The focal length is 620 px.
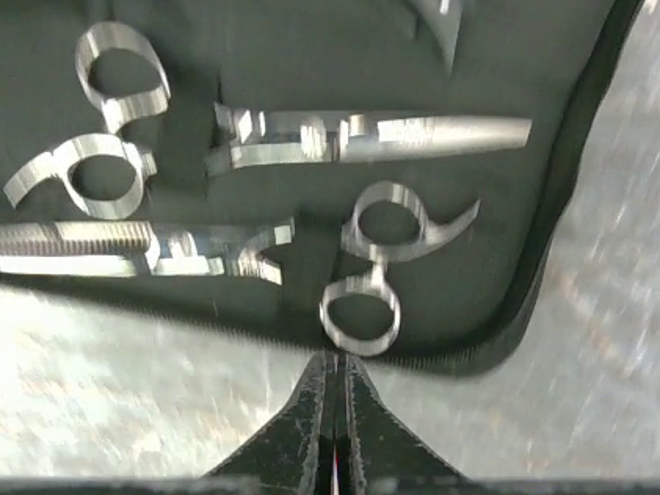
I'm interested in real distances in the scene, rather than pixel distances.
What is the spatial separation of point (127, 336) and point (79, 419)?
0.036m

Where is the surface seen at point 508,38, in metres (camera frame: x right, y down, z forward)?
(0.061, -0.071, 0.210)

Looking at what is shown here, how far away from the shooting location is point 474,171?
0.704 feet

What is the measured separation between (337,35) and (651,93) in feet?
0.367

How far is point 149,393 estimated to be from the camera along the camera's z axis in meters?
0.217

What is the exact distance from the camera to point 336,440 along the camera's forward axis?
0.092 metres

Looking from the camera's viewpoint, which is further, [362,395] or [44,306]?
[44,306]

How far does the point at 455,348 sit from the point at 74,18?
0.167 meters

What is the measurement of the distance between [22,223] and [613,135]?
0.676ft

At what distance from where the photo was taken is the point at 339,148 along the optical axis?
0.211 metres

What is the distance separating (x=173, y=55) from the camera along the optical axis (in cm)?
20.4

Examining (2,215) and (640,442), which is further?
(640,442)

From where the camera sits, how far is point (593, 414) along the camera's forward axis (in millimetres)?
228

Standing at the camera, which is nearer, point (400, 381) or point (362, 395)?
point (362, 395)

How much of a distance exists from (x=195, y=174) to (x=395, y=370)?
98 millimetres

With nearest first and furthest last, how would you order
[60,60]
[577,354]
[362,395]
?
[362,395], [60,60], [577,354]

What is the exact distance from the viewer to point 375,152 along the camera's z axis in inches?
8.33

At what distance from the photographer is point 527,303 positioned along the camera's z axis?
0.215 meters

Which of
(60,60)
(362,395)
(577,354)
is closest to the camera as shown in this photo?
(362,395)

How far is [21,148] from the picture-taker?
0.205 m

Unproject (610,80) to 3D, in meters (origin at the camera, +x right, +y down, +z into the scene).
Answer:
(0.098, -0.058, 0.213)

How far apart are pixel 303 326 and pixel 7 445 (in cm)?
11.4

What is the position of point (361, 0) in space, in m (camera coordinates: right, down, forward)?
(0.010, -0.081, 0.205)
